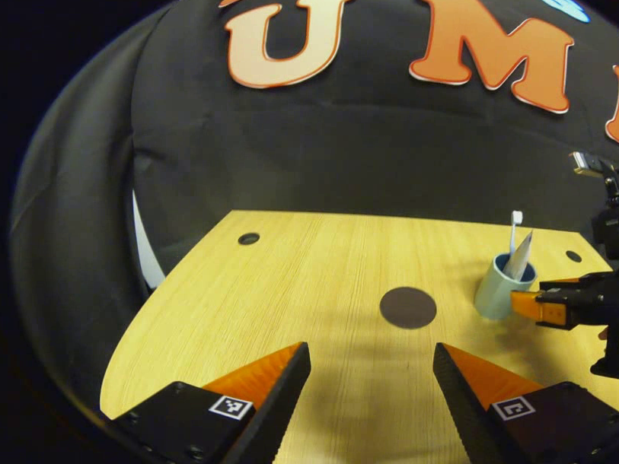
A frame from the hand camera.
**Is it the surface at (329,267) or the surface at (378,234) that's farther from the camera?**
I'd go with the surface at (378,234).

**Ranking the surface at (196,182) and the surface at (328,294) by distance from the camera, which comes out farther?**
The surface at (196,182).

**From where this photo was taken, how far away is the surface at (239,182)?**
The depth is 59.9 centimeters.

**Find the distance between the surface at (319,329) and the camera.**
Roughly 32.6 centimeters.

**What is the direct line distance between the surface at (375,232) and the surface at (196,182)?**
roughly 48.3 centimeters

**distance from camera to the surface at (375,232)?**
Estimated at 53.1 centimeters.

